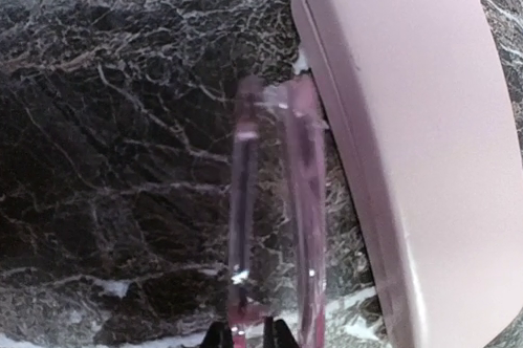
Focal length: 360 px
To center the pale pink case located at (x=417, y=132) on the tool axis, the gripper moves 2.0 inches right and 2.0 inches up.
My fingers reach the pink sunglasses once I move 0.8 inches right, 0.7 inches up and 1.6 inches forward.
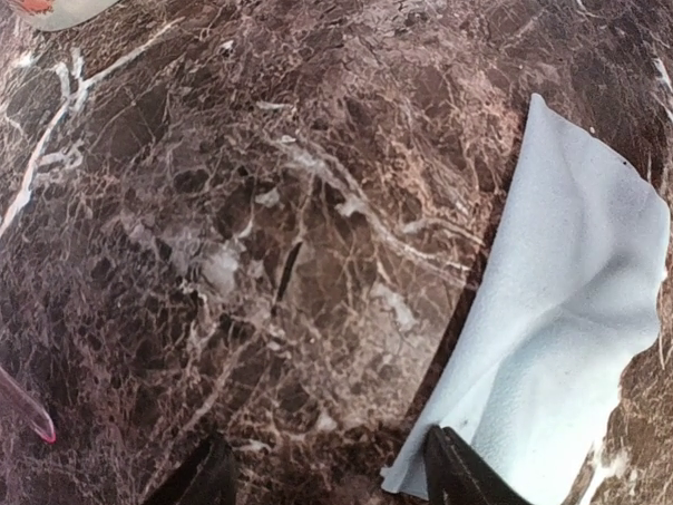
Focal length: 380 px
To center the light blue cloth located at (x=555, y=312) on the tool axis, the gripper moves 2.7 inches right and 1.1 inches up.
